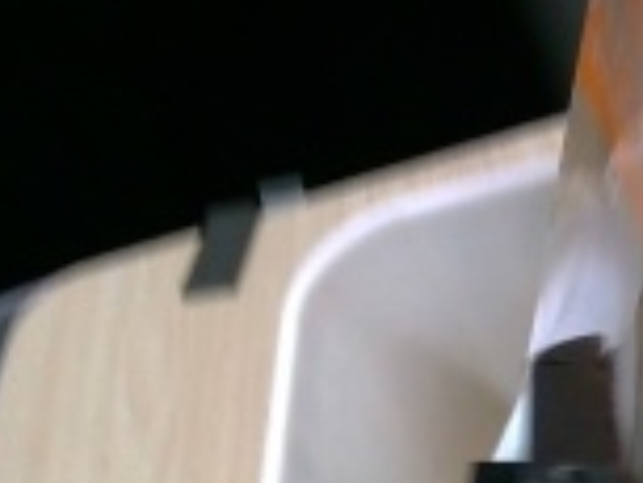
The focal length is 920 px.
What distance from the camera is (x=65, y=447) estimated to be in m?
0.323

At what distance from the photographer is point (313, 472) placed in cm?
15.8

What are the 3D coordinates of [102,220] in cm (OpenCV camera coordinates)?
(-26.4, -2.2, 125.7)

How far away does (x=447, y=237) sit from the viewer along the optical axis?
0.630 feet

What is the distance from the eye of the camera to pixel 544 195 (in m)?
0.186

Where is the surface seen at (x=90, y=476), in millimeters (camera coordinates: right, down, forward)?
(-71, 75, 308)

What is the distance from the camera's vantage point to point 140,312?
358 millimetres

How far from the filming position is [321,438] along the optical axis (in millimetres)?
165

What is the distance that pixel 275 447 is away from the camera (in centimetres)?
15.5

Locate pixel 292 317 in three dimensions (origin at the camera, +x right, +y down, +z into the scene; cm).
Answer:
(-0.5, 1.4, 17.5)

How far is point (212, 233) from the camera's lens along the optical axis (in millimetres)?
376

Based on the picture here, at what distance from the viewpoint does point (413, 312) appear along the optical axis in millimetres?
199

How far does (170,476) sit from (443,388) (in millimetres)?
119
